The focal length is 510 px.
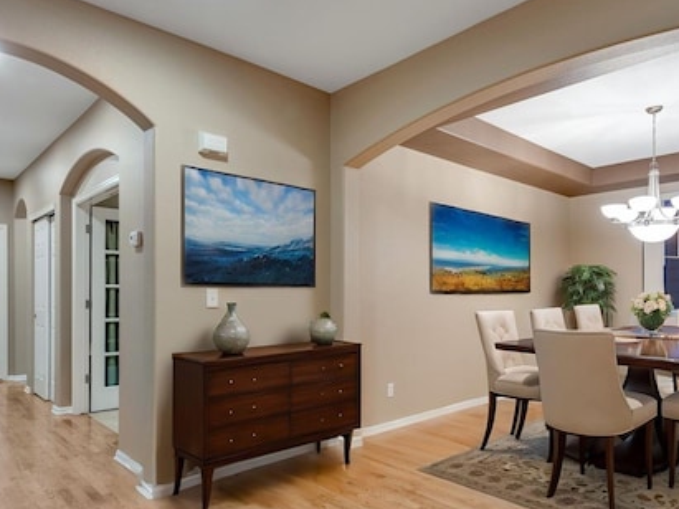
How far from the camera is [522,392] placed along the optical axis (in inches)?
137

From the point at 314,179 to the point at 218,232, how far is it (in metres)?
0.92

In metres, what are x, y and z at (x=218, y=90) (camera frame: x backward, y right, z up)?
(-3.48, -0.76, 1.06)

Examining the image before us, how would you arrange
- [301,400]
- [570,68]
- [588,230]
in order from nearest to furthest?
[570,68]
[301,400]
[588,230]

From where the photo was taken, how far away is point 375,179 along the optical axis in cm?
436

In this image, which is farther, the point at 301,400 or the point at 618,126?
the point at 618,126

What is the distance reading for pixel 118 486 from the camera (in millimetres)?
3234

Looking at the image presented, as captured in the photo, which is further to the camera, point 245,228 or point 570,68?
point 245,228

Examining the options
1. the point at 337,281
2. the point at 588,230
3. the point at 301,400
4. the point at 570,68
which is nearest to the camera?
the point at 570,68

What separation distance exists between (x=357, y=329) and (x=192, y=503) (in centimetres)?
163

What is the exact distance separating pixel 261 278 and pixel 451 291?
7.10 ft

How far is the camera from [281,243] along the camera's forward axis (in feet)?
12.1

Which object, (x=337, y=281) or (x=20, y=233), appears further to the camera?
(x=20, y=233)

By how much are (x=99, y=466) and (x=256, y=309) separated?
1.52m

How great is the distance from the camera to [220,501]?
9.62ft

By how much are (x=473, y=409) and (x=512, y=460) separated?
1.64 metres

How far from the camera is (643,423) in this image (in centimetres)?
276

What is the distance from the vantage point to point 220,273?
133 inches

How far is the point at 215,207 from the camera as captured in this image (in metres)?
3.39

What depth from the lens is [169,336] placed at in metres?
3.16

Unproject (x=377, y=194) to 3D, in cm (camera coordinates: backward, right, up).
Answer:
(-437, 34, 51)

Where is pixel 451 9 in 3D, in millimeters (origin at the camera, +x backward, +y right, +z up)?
(-2804, 627, 1339)

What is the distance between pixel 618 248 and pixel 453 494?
15.1ft
